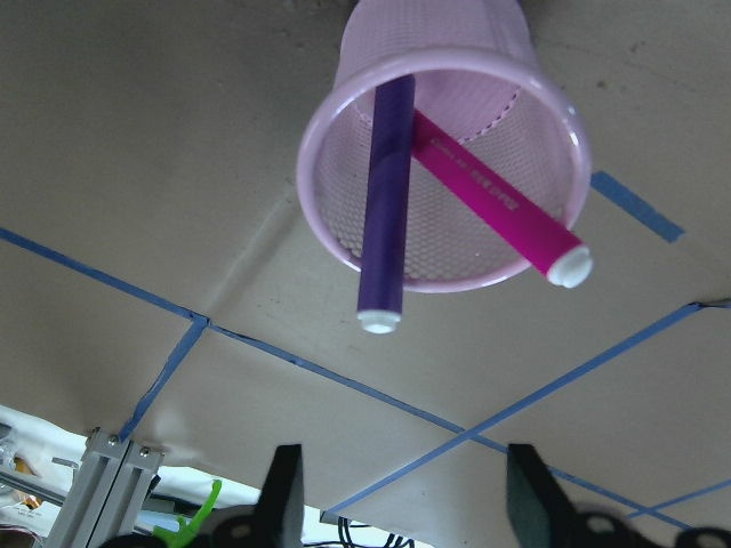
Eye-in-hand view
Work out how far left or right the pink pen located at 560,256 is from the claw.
Roughly 2 in right for the pink pen located at 560,256.
